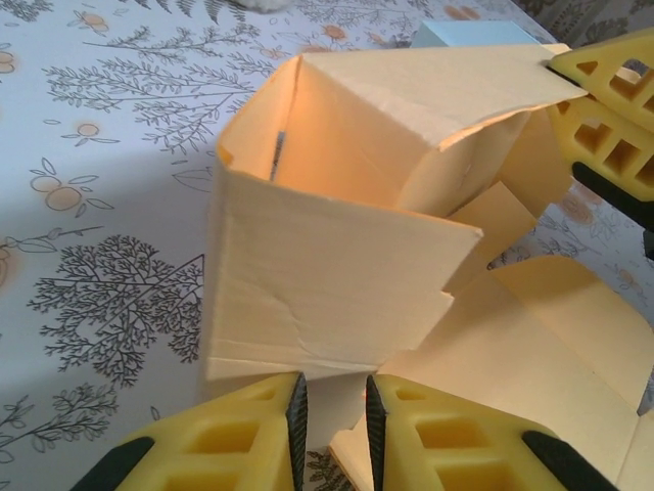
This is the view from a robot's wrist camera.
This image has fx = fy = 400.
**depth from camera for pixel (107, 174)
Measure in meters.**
Around 0.175 m.

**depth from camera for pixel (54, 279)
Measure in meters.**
Around 0.141 m.

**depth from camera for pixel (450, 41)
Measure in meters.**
Around 0.307 m.

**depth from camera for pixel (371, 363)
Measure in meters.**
Around 0.094 m.

